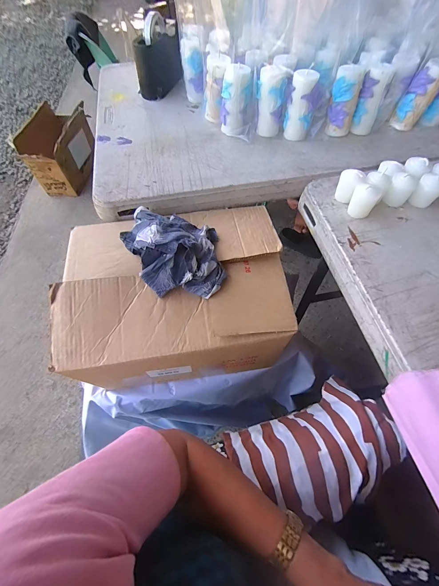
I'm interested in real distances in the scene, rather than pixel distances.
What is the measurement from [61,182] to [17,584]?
1.851m

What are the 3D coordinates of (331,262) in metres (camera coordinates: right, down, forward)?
(0.179, -0.049, 0.435)

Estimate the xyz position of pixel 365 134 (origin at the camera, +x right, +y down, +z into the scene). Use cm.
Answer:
(31.3, -34.0, 58.1)

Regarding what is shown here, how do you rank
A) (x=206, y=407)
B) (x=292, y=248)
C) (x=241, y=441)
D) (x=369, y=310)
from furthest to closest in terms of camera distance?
(x=292, y=248)
(x=206, y=407)
(x=241, y=441)
(x=369, y=310)

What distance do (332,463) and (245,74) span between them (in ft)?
2.129

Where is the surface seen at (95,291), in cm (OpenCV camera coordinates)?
(-18.8, -0.2, 41.0)

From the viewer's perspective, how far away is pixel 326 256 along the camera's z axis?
0.446m

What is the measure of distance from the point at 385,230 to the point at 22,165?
2246 millimetres

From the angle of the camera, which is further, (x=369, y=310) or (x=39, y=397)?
(x=39, y=397)

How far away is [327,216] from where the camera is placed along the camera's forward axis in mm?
449

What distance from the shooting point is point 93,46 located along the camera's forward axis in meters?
0.879

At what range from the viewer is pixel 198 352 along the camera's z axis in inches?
15.70

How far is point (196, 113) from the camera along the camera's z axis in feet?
2.103

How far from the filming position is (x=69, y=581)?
129 mm

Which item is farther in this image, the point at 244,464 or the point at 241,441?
the point at 241,441

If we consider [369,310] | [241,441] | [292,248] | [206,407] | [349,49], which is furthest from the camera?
[292,248]

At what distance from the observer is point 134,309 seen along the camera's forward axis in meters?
0.411

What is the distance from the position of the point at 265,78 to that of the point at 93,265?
464 mm

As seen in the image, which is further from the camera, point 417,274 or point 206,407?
point 206,407

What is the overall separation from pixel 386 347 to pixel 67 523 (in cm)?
35.5

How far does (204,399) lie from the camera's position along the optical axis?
62.9 centimetres

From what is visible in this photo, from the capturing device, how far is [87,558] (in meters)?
0.141

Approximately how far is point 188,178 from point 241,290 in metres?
0.243
